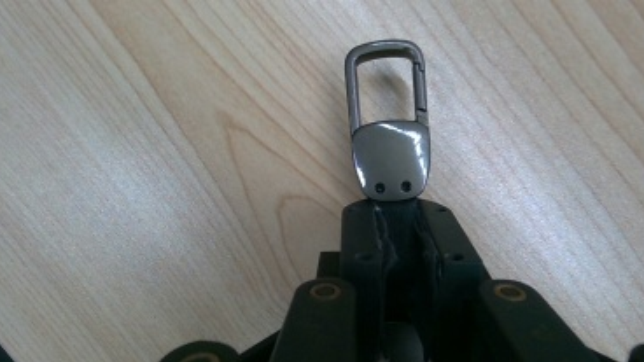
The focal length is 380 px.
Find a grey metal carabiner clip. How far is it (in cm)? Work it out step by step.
Pixel: (389, 142)
Endpoints: (382, 40), (394, 199)
Size in the image = sqrt((394 - 382)^2 + (199 - 40)^2) = 159 px
Physical size: about 3.5 cm
Depth = focal length * physical size / size in the image = 380 * 3.5 / 159 = 8.4 cm
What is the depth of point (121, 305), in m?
0.12
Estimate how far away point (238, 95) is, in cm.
11.6
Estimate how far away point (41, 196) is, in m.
0.12
